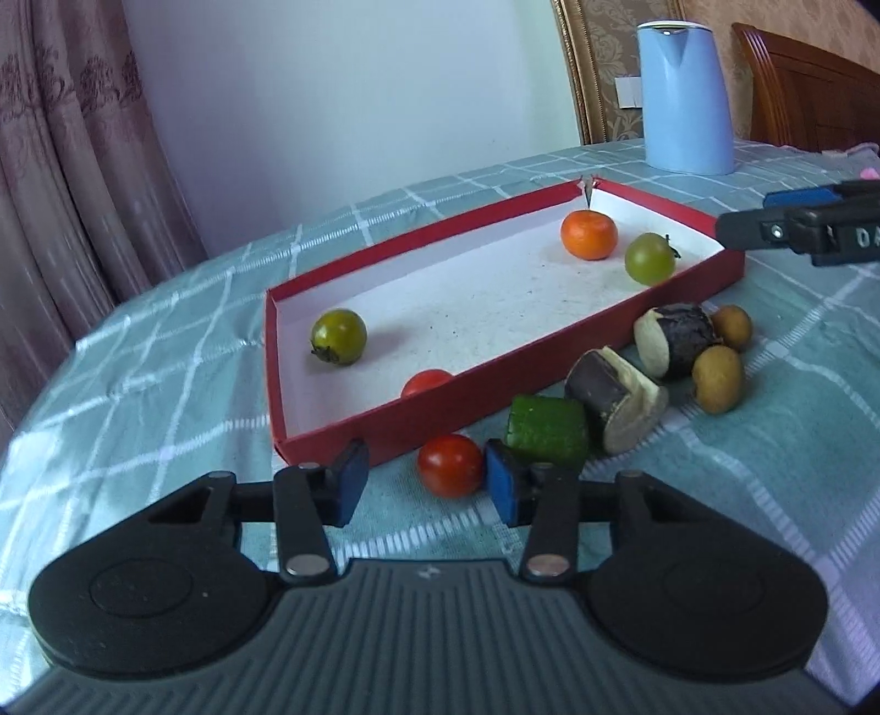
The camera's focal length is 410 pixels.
Along the camera axes (x right, y down, z forward), how far is the light blue kettle from the camera in each direction? Give signed values in mm. (353, -324, 411)
